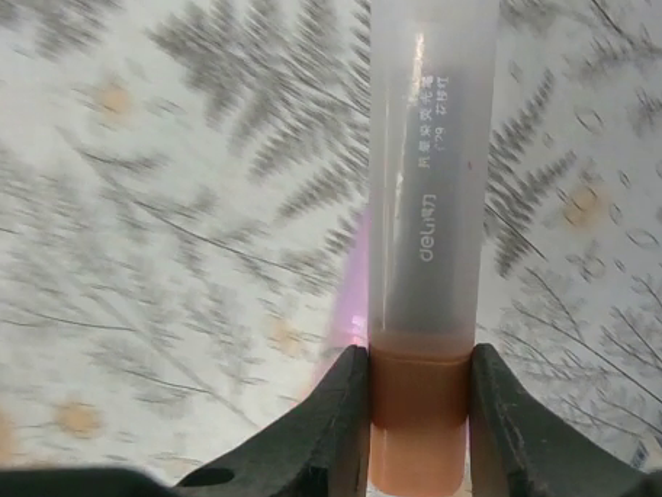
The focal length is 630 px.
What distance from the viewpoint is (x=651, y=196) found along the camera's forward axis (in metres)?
0.202

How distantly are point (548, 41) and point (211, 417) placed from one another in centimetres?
19.2

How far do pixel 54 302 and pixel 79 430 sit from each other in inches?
2.20

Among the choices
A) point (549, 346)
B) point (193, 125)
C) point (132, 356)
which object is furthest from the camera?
point (132, 356)

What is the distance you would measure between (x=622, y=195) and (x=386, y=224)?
11.8 centimetres

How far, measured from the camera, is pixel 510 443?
0.268 feet

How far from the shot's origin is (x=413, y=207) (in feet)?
0.409

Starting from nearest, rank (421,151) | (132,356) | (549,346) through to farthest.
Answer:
(421,151) → (549,346) → (132,356)

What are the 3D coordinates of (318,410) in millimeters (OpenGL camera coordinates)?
(-2, -26, -100)

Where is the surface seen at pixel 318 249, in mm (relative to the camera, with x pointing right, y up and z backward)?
(-4, 0, -239)

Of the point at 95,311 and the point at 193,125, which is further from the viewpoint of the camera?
the point at 95,311

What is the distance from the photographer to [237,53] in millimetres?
238

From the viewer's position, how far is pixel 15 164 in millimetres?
271

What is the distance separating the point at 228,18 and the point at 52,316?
14.1 cm

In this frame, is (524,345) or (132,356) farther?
(132,356)

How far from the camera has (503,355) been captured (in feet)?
0.736

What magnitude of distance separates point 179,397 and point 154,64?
130 millimetres

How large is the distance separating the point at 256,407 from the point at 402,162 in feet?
0.529

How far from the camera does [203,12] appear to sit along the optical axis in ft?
0.786

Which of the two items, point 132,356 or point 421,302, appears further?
point 132,356

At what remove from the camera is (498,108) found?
0.214m

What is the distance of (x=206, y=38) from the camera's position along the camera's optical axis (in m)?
0.240

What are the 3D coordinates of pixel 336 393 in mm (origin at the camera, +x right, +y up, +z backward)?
(1, -25, -109)
